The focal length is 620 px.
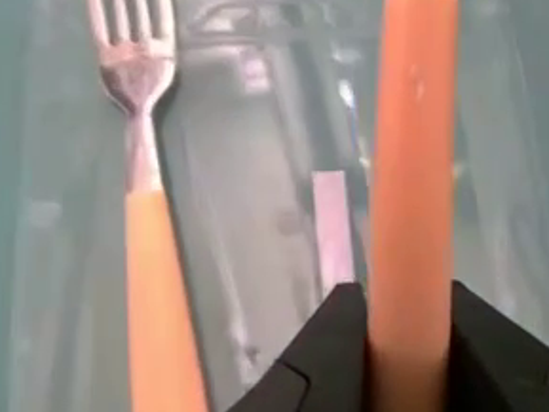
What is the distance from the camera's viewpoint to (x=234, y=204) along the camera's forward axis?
17.7cm

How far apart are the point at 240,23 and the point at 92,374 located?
111mm

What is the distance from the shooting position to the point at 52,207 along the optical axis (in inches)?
7.23

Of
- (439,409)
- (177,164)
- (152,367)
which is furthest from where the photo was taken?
(177,164)

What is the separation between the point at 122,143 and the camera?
188 mm

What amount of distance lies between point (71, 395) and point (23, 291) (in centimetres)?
3.2

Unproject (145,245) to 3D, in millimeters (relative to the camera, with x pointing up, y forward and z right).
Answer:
(-11, 168, -33)

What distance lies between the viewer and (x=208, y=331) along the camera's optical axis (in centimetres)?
16.6

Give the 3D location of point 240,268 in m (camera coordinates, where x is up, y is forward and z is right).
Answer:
(-0.017, 0.170, -0.009)

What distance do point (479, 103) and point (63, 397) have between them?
0.457ft

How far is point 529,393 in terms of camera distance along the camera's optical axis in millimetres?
67

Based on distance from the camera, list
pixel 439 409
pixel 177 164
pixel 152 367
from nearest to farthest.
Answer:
pixel 439 409 < pixel 152 367 < pixel 177 164

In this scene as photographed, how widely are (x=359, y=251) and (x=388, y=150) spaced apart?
88mm

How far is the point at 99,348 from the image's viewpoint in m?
0.17

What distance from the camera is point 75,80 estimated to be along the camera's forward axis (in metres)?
0.20

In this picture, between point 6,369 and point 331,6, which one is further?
point 331,6

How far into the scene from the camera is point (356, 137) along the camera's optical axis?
181 millimetres

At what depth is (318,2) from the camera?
0.20m

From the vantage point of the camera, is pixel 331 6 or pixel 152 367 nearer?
pixel 152 367

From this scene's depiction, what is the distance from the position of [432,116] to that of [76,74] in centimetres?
14.3

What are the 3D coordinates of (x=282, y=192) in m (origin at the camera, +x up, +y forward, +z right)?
(0.004, 0.177, 0.003)

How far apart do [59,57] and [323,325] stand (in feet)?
0.48

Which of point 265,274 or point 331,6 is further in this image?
point 331,6
